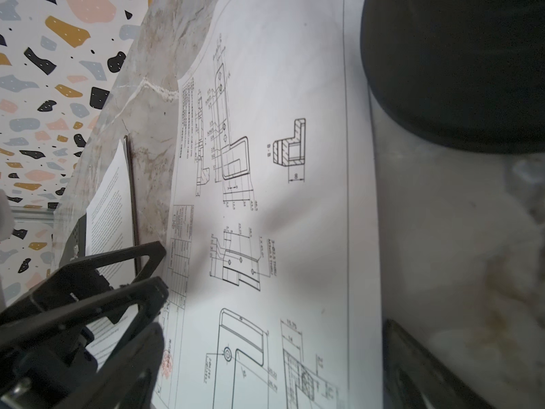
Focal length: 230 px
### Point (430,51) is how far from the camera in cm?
The camera is 8.1 cm from point (430,51).

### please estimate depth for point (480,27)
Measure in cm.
Approximately 7.2 cm.

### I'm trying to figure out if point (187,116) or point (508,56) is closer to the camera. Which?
Point (508,56) is the nearer one.

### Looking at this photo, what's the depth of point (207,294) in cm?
17.8 cm or so.

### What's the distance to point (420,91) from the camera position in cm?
Estimated at 8.4 cm.

